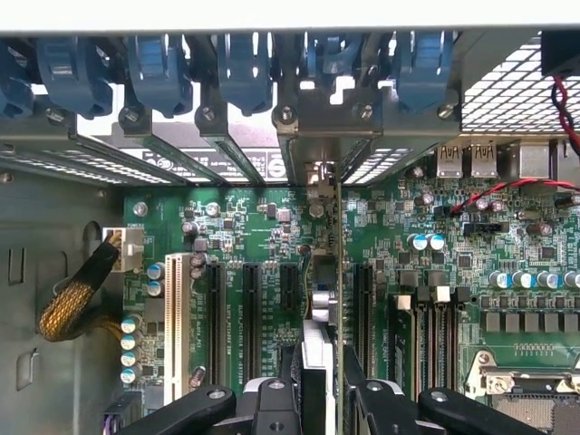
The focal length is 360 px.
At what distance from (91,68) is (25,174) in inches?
3.35

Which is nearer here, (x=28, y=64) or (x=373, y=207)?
(x=28, y=64)

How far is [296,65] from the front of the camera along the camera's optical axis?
90 mm

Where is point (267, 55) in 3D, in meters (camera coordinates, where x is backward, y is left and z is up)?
(-0.082, 0.005, 0.038)

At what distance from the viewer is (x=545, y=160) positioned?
170 mm

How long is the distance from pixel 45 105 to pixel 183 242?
0.119 metres

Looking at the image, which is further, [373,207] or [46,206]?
[373,207]

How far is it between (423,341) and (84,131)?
0.187 m

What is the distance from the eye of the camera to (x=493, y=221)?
199 millimetres

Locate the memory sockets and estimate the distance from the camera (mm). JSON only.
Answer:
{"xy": [422, 334], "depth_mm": 196}

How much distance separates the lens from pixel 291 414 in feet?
0.296

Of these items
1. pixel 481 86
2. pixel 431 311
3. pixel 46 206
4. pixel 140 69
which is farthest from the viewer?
pixel 431 311

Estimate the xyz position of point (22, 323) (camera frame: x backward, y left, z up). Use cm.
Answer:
(-14.0, 10.6, -4.1)

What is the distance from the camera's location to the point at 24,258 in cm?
14.1

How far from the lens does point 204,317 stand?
202mm

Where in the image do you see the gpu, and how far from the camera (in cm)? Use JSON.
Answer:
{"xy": [329, 272], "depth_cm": 14.9}

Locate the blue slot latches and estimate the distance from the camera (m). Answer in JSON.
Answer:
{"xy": [245, 63], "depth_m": 0.078}

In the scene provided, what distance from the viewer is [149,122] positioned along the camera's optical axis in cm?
9.4

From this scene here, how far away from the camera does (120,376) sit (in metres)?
0.193

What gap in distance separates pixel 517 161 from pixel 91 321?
224 millimetres
